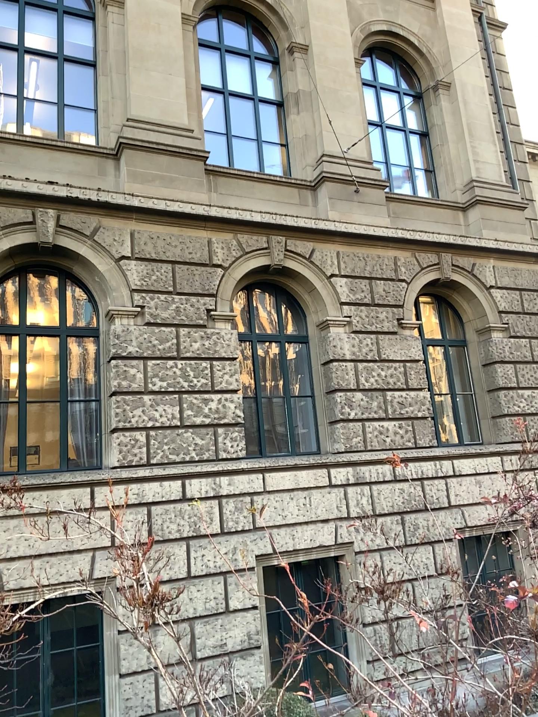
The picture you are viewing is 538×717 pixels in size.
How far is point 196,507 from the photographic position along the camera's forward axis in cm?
208

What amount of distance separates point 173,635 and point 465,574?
4.42 feet

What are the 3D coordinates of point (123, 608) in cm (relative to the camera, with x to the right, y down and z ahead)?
(-40, 72, 165)

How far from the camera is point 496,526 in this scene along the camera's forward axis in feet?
9.41

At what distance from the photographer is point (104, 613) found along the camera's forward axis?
1898mm

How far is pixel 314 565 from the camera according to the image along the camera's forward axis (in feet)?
9.68

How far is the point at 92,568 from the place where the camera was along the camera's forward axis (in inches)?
75.9

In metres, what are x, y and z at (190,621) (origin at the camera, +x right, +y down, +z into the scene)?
(-0.26, 0.90, 1.98)

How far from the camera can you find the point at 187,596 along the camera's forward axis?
1.99m

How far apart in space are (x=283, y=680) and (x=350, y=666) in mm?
242

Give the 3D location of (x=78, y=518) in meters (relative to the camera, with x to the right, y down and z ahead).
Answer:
(-0.62, 0.55, 1.94)

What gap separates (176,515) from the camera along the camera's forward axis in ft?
6.65

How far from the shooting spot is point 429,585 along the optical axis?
2553 mm

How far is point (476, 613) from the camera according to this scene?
2.40m
